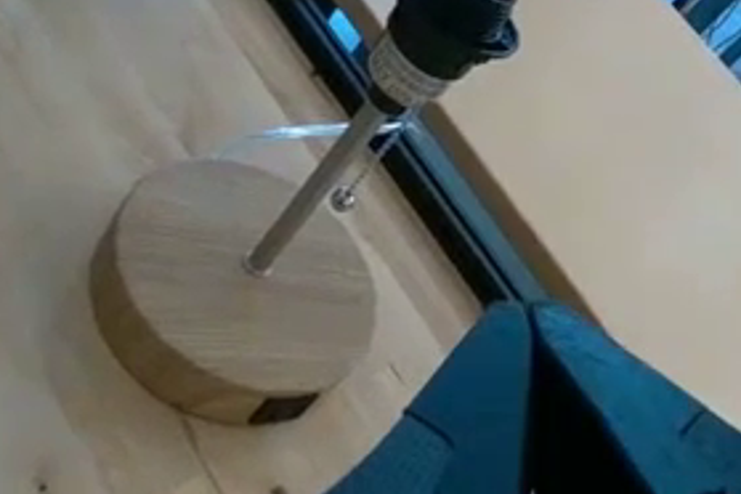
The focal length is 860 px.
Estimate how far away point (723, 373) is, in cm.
72.9
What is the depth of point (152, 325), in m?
0.37
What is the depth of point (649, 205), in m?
0.85
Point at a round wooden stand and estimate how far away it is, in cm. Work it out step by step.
Pixel: (229, 338)
Endpoints: (114, 216), (346, 371)
Size in pixels = sqrt((346 - 114)^2 + (371 - 216)^2) = 279 px
Real size ≈ 13.0 cm
Distance from the camera = focal length * real size / size in pixels = 860 * 13.0 / 279 = 40.1 cm
